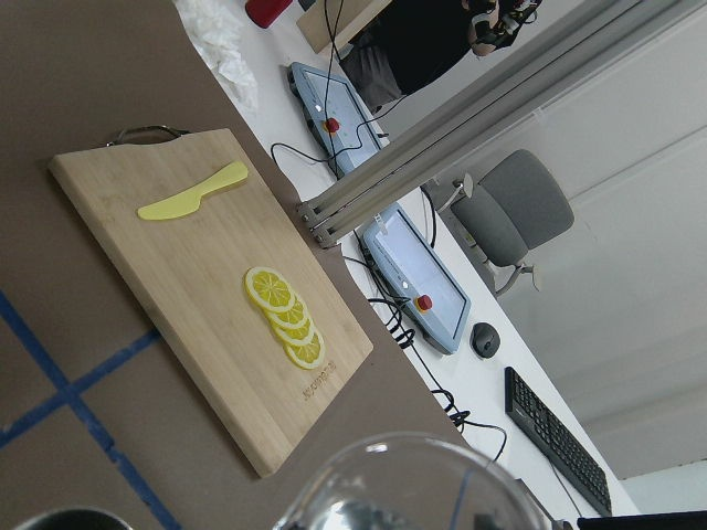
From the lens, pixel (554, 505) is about 107.3 cm away.
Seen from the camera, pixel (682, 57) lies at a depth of 202.8 cm.
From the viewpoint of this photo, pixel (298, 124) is 101.7 cm away.
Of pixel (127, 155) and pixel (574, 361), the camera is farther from pixel (574, 361).
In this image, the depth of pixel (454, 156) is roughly 57.1 cm.
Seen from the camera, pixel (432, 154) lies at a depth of 57.7 cm.
